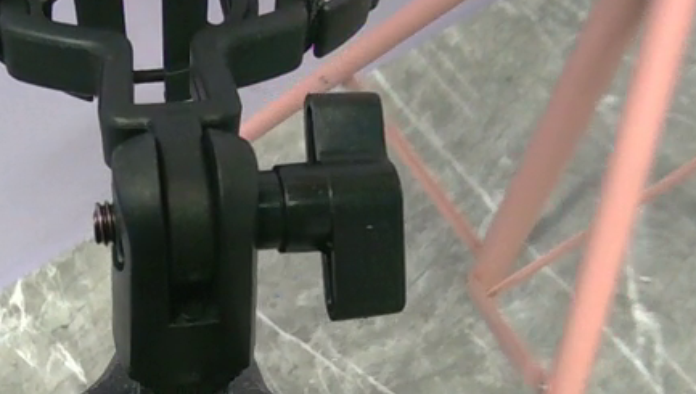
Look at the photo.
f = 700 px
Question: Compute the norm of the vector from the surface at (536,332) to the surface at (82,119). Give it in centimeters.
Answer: 30.2 centimeters

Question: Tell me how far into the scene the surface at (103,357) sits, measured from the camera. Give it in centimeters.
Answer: I'd say 38.7 centimeters.

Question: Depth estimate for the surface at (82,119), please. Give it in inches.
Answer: 15.6 inches from the camera.

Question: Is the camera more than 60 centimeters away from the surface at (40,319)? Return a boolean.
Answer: false

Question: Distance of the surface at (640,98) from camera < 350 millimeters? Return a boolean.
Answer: true

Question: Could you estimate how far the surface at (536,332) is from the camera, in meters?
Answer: The surface at (536,332) sits about 0.442 meters away.

